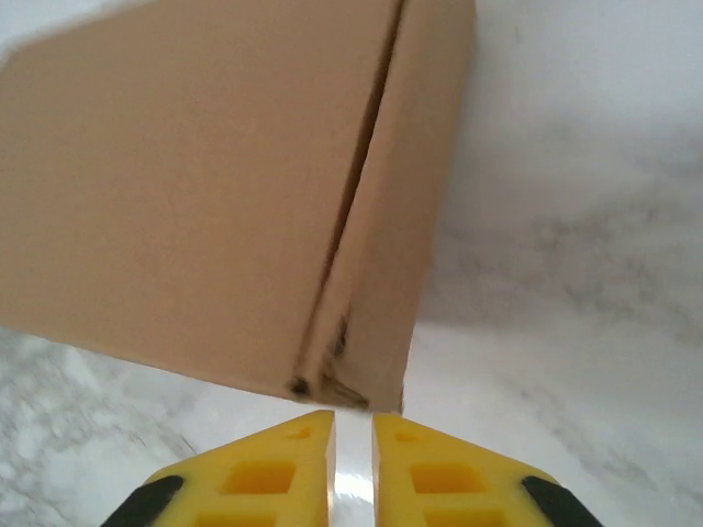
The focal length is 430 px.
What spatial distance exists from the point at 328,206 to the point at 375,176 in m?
0.013

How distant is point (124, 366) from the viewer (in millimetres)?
260

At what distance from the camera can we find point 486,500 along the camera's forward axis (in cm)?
5.9

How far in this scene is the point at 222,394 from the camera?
222mm

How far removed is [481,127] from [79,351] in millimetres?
279

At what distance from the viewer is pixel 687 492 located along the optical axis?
13.3 cm

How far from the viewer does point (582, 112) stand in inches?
6.22

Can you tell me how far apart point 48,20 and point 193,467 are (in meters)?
0.428

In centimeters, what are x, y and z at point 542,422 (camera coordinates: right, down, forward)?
(6.8, 5.5, 15.3)

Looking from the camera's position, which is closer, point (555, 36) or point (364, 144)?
point (364, 144)

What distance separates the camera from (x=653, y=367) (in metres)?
0.140

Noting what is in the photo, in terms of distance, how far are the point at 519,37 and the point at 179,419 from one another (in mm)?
246

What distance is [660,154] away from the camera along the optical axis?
0.145m

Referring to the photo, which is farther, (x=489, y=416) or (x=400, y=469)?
(x=489, y=416)

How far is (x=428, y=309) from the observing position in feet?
0.580

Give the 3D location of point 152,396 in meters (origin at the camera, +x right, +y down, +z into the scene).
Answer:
(-0.114, 0.074, 0.246)

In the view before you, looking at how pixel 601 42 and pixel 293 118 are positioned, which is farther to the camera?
pixel 601 42

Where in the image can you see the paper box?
(220,198)
